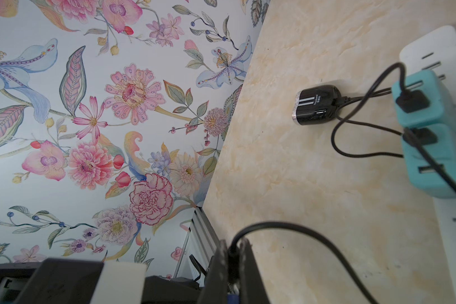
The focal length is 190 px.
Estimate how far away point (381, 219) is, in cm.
19.7
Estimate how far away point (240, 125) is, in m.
0.532
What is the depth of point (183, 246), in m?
0.663
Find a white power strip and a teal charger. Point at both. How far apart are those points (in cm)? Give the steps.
White power strip: at (436, 52), depth ≈ 17.6 cm
Teal charger: at (439, 113), depth ≈ 12.7 cm
Offset across the image ≈ 7.9 cm
Depth offset = 17.6 - 12.7 = 4.9 cm
Distance = sqrt(offset across the image^2 + depth offset^2) = sqrt(7.9^2 + 4.9^2) = 9.3 cm
